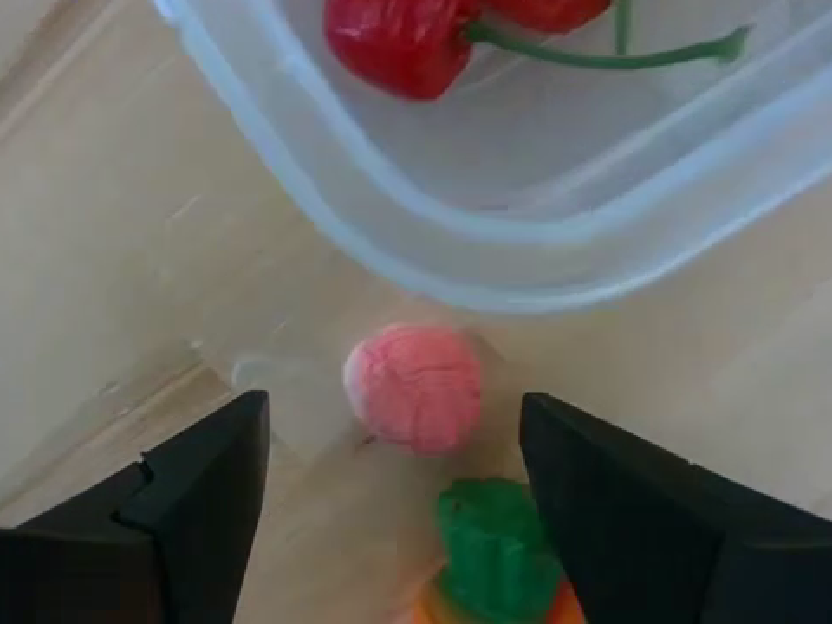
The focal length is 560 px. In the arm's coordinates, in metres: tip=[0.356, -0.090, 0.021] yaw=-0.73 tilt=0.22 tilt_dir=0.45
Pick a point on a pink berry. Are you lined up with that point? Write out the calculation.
Pink berry: at (413, 382)
Going straight down, the gripper lands at: (393, 405)
Error right in the image ≈ 0.005 m
Error up in the image ≈ 0.005 m
Image right, in the arm's axes = (cos(yaw), sin(yaw)) = (cos(-0.73), sin(-0.73)) = (0.745, -0.667)
Image up, in the arm's axes = (-sin(yaw), cos(yaw)) = (0.667, 0.745)
Move = error right × image right + error up × image up = 0.005 × (0.745, -0.667) + 0.005 × (0.667, 0.745) = (0.007, 0.000) m
New position = tip + move = (0.356, -0.090) + (0.007, 0.000) = (0.363, -0.090) m
Distance to move = √(0.007² + 0.000²) = 0.007 m
Lined up (within 0.02 m)? 0.007 < 0.02, so yes
